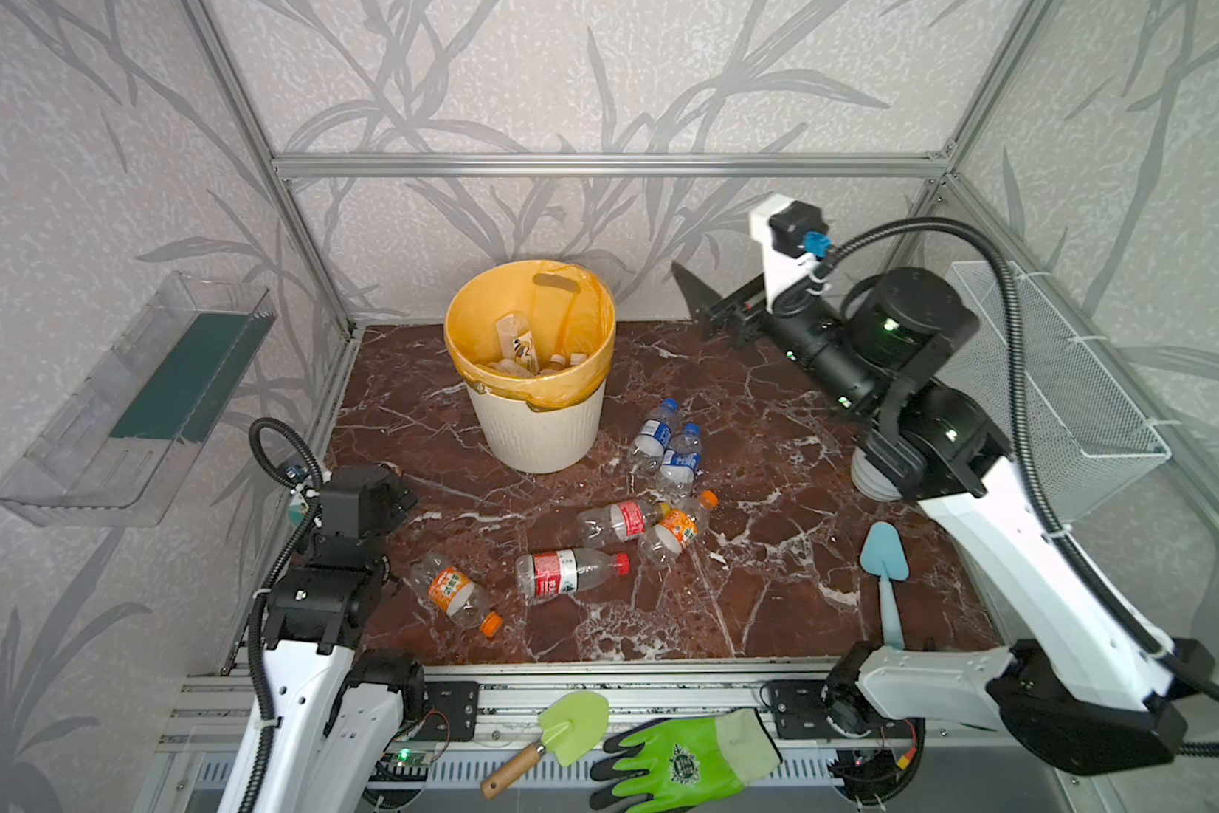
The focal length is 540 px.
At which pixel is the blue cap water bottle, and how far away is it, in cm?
(654, 437), 97.4 cm
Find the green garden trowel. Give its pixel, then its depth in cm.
(572, 724), 73.2 cm
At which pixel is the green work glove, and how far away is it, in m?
(689, 764), 0.696 m
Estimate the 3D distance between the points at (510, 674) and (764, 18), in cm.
104.4
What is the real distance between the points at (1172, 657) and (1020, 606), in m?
0.091
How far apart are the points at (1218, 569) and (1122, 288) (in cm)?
33.3
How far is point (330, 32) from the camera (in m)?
0.811
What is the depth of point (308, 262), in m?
1.091
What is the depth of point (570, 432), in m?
0.897
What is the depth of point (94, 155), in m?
0.639
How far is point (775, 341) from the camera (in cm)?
48.1
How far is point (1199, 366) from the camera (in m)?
0.598
